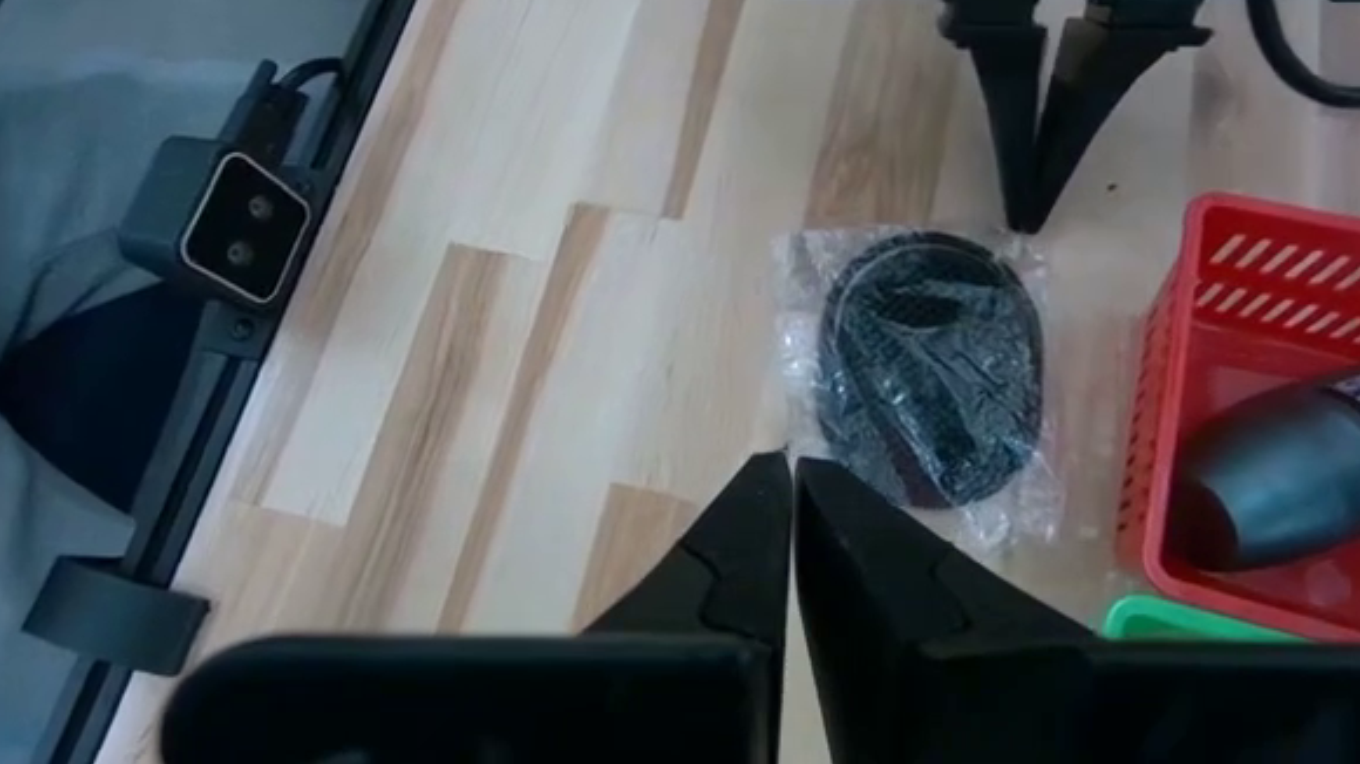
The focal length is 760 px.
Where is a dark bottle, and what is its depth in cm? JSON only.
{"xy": [1340, 448], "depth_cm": 20.5}
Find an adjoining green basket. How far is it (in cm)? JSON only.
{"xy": [1147, 617], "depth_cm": 18.3}
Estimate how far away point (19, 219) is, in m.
0.59
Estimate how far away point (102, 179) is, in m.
0.62
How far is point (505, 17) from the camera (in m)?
0.32
